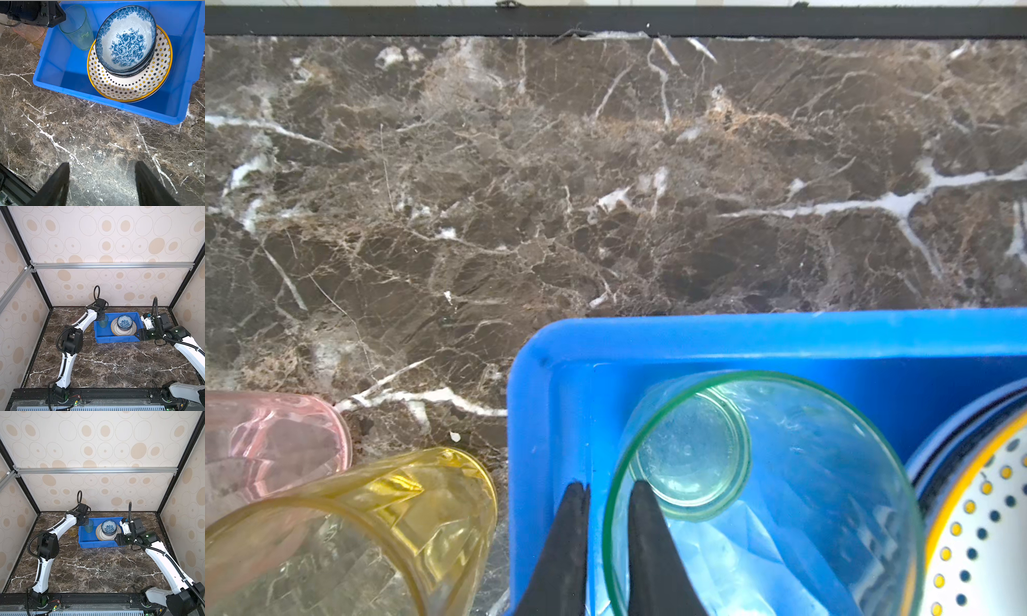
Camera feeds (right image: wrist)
What's the spatial distance between the blue plastic bin located at (812, 337) and pixel (634, 189)? A rough figure will do. Say it as you would aloud. Five inches
What's the spatial distance between pixel (987, 250) and pixel (488, 65)? A rough figure will do. Say it as you would aloud. Twelve inches
What's the spatial distance between pixel (377, 91) and pixel (319, 26)? A rough figure will do. Say it as you would aloud. Three inches
What's the spatial distance between pixel (211, 443) and pixel (823, 134)? A rough figure will do. Say it as you would aloud. Fifteen inches
Find out if pixel (377, 91) is farther than 4 inches from the camera
Answer yes or no. Yes
What is the depth value of pixel (987, 250)? A rough figure will do. Say it as you would aloud. Eight inches
Range to the blue plastic bin located at (812, 337)? A rough figure will do. Say it as you would aloud. Four inches
From the camera's point of view, is pixel (634, 189) more than 6 inches away? Answer yes or no. Yes
